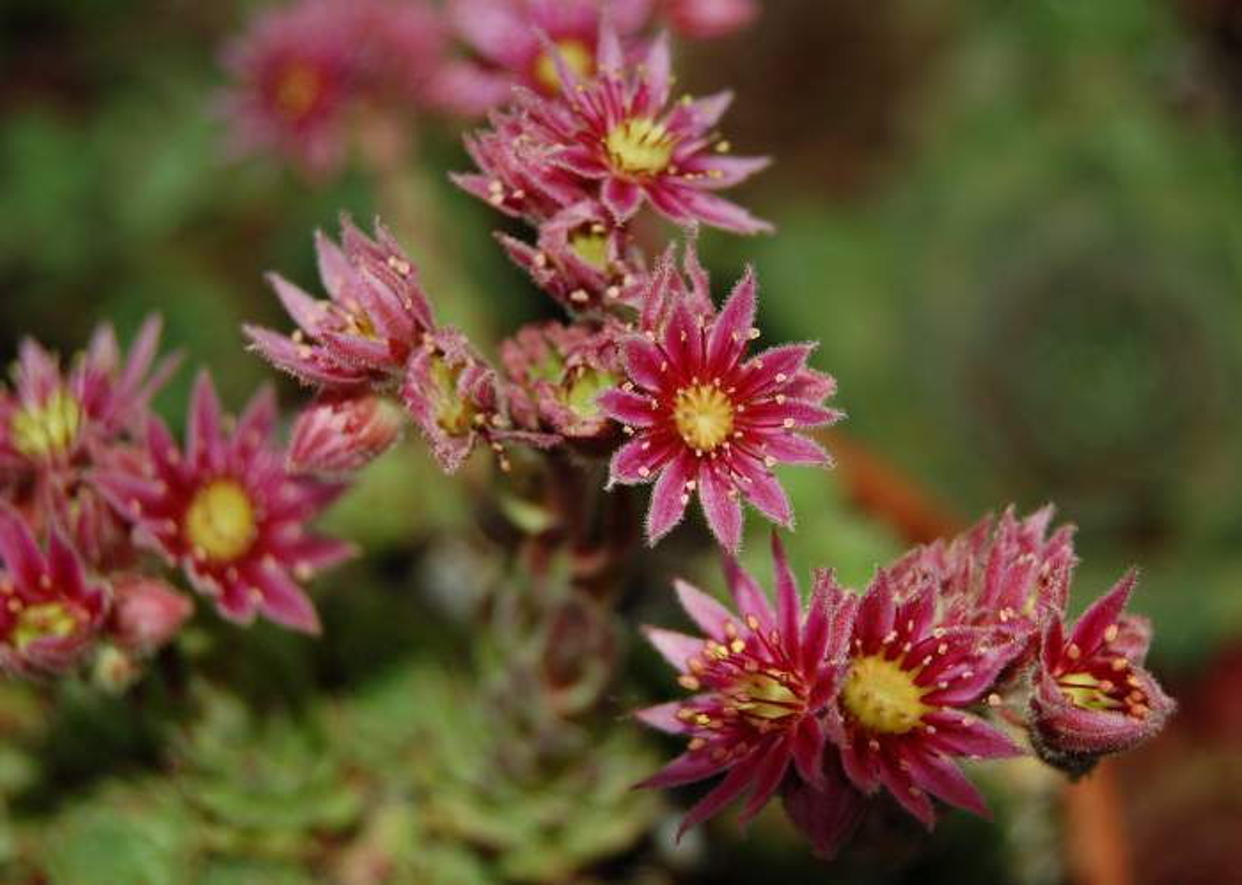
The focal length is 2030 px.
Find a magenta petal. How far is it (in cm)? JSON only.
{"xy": [785, 593], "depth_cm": 17.9}
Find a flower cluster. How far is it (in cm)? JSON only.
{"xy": [905, 680], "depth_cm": 17.8}
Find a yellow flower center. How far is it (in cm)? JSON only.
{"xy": [882, 696], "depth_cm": 17.9}
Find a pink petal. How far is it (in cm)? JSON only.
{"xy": [733, 325], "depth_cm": 17.9}
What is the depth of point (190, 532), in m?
0.200
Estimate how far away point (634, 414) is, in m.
0.174
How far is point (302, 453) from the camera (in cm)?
18.6
